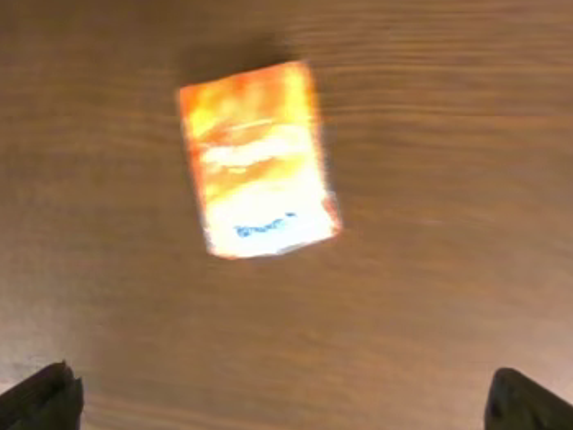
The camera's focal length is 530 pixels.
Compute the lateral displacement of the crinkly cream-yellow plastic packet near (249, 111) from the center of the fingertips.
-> Left 13 mm
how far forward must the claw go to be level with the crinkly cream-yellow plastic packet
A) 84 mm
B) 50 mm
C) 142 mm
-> C
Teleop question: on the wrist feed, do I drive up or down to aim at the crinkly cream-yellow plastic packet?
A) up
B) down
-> A
